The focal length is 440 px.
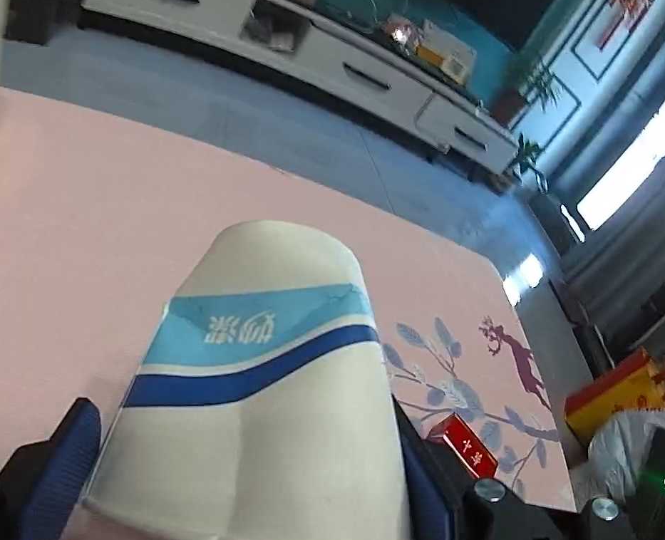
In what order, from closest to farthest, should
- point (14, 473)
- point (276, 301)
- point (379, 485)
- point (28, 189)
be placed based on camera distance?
point (14, 473) < point (379, 485) < point (276, 301) < point (28, 189)

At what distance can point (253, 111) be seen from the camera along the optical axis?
4.585 feet

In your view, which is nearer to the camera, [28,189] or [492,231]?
[28,189]

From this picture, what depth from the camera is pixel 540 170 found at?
98.69 inches

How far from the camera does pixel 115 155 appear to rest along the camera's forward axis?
27.4 centimetres

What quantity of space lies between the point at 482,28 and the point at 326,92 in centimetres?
89.4

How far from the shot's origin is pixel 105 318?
0.636 ft

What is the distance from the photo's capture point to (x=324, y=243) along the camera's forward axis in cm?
13.2

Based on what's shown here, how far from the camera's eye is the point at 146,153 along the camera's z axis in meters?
0.294

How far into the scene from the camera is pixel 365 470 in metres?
0.084

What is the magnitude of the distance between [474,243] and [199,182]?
4.979 ft

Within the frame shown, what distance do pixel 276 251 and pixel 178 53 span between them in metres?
1.665

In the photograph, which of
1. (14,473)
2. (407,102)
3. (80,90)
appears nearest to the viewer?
(14,473)

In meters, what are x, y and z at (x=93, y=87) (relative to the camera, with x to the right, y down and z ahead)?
(-0.651, -0.538, 1.038)

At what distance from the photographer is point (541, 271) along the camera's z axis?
6.531ft

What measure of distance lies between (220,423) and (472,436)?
0.212 meters

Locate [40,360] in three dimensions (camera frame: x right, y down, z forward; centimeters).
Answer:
(-12.8, 4.0, 16.0)

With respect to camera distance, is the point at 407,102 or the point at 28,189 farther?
the point at 407,102

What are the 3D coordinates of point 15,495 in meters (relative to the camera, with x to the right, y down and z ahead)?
(-0.054, 0.041, 0.055)

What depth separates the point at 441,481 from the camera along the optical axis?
0.079 metres

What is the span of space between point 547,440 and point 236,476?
14.26 inches

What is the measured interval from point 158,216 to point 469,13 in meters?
2.006

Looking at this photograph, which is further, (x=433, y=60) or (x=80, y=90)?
(x=433, y=60)
